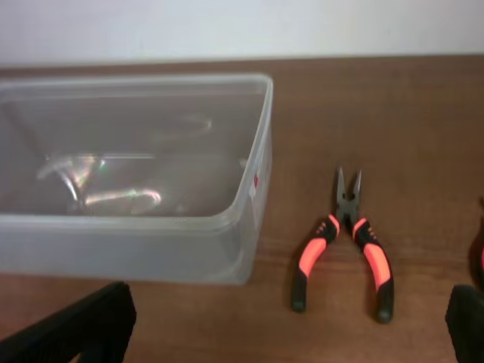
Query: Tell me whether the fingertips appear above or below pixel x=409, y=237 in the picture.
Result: below
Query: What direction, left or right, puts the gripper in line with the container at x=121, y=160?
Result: left
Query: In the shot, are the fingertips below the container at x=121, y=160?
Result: yep
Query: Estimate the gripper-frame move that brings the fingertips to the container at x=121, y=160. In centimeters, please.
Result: left: 20.5 cm, down: 7.1 cm, forward: 29.5 cm
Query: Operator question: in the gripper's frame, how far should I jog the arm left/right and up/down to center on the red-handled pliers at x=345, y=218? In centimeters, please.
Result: right: 5.0 cm, down: 8.6 cm
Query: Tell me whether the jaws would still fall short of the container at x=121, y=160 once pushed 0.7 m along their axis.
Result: nope
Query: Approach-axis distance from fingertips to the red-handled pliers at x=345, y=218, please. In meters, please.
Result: around 0.190 m
